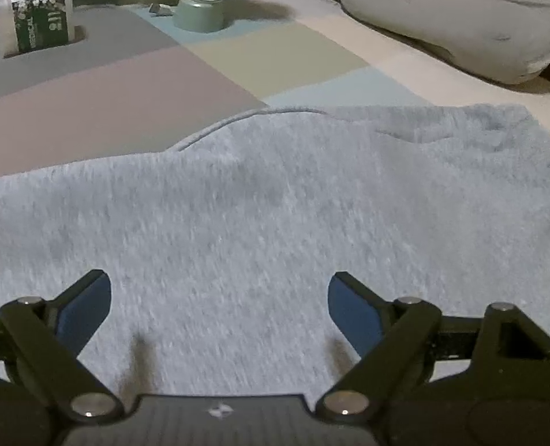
Prompt: Is point column 468, row 29 more in the foreground than point column 201, row 371?
Response: Nope.

Prompt: Of point column 228, row 362 and point column 222, row 6, which sits deeper in the scene?
Response: Point column 222, row 6.

Prompt: Does point column 167, row 25 lie farther from the camera than point column 270, row 337?
Response: Yep.

Prompt: Estimate the distance from the camera to point column 330, row 49.
Response: 45.5cm.

